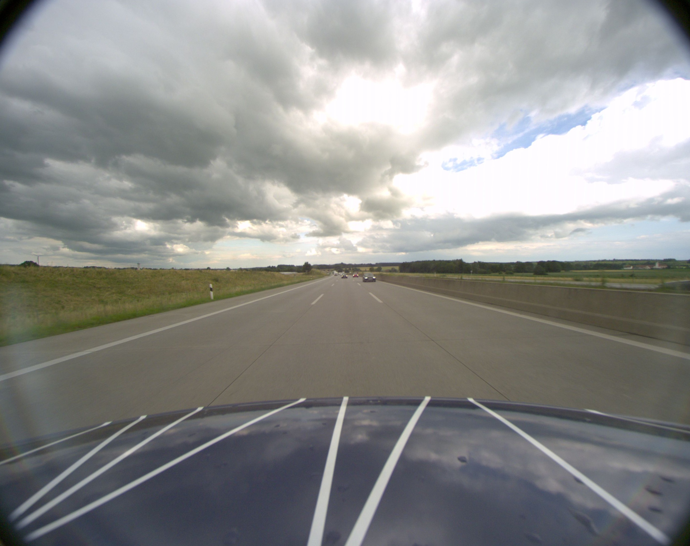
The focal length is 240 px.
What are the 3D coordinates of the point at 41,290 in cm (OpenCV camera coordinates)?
(-2721, 130, 2160)

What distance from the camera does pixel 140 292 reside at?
30371 millimetres

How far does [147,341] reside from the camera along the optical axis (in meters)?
6.54

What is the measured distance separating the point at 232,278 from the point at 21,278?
39375mm

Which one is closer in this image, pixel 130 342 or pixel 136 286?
pixel 130 342

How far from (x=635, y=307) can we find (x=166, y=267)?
180ft

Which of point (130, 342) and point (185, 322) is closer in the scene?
point (130, 342)

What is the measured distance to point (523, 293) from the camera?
857 cm

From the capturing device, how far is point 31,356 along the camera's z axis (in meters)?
5.54

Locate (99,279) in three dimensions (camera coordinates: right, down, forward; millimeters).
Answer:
(-29692, 436, 29145)

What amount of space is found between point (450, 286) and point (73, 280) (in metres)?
37.7

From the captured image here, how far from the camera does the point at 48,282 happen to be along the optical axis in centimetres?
2364

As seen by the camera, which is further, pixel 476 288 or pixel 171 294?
pixel 171 294

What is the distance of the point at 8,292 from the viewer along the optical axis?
64.5 ft

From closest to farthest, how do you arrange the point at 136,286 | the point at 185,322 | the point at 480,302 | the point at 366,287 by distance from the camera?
the point at 185,322 < the point at 480,302 < the point at 366,287 < the point at 136,286

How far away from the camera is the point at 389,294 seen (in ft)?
55.4

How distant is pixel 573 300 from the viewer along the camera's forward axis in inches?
262

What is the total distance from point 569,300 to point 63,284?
3894cm

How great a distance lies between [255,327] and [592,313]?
30.7 ft

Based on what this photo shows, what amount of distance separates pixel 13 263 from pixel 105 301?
9.38m

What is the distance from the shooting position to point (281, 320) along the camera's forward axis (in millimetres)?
8864

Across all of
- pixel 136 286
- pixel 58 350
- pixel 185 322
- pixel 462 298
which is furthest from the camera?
pixel 136 286

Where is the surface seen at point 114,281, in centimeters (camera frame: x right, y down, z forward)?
(-2919, 67, 3044)
